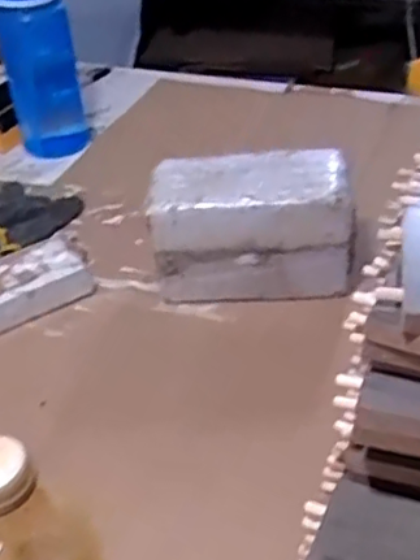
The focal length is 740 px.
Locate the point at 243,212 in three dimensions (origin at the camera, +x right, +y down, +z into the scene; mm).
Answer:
(33, -66, 730)

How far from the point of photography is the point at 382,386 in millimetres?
450

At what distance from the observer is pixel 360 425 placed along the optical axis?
450mm

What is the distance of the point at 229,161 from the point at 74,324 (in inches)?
9.32

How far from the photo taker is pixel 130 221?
95.7 cm

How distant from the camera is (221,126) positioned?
4.804 feet

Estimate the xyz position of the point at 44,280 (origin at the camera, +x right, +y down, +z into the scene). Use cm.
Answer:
(-17.6, 0.0, 79.4)

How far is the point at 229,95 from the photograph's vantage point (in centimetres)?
136.3

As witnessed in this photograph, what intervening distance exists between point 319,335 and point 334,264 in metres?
0.09

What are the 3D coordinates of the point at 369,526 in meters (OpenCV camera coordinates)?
(0.105, 0.161, 0.473)

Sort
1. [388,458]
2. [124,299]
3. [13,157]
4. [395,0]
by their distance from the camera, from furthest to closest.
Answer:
[395,0], [13,157], [124,299], [388,458]

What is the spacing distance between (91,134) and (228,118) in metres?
0.32

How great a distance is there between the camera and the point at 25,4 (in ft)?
3.42

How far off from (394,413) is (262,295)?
362mm

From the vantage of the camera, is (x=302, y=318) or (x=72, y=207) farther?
(x=72, y=207)

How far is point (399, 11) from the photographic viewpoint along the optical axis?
1.86m

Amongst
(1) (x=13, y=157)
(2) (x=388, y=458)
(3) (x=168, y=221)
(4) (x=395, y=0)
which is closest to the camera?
(2) (x=388, y=458)

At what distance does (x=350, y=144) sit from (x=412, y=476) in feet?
3.08

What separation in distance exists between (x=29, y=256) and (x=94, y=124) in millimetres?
501

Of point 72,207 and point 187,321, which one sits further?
point 72,207

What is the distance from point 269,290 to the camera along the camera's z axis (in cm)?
78.4

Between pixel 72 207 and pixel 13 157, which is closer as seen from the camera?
pixel 72 207

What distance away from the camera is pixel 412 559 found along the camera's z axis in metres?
0.46
